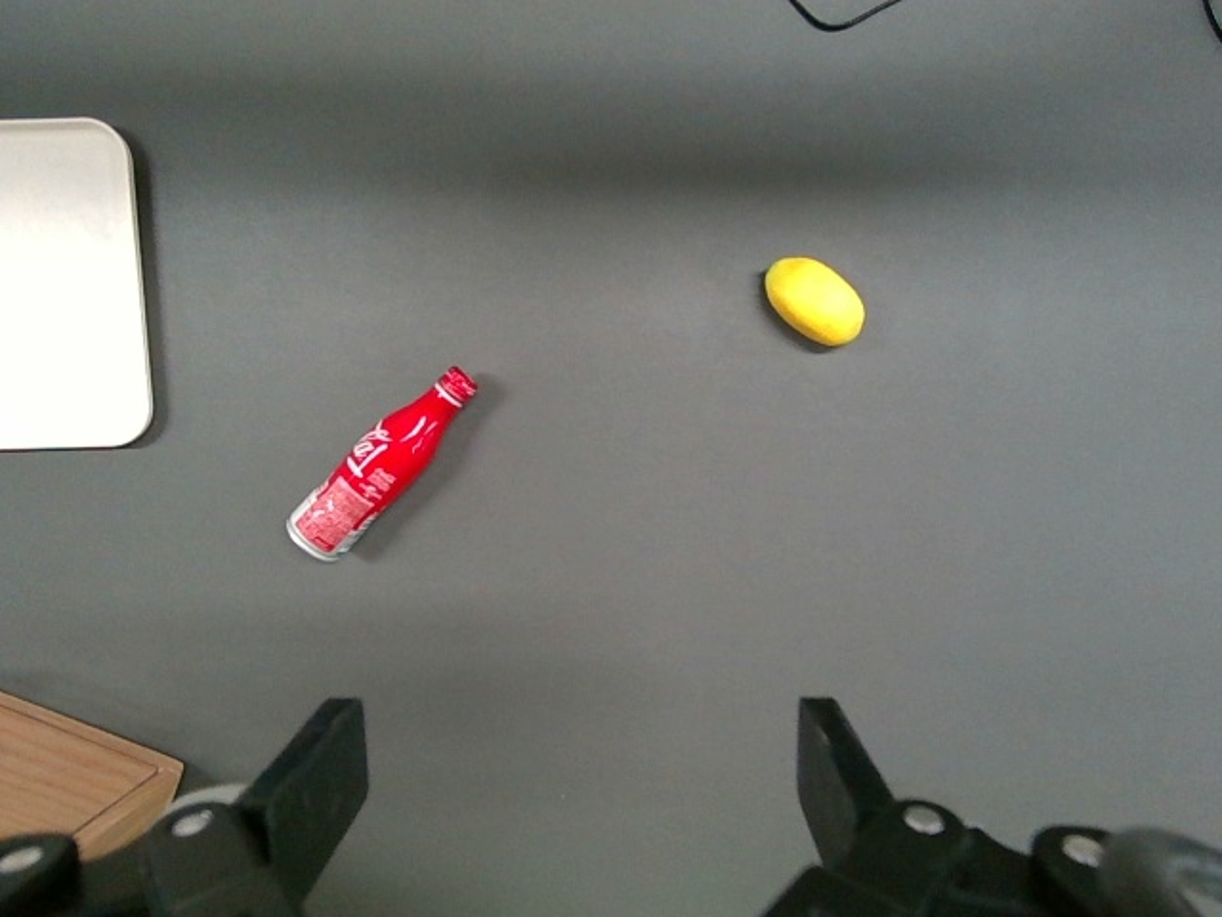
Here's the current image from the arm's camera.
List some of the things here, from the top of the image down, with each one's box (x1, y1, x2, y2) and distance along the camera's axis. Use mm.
- yellow lemon: [764, 256, 865, 346], 535 mm
- red soda bottle: [286, 367, 477, 562], 543 mm

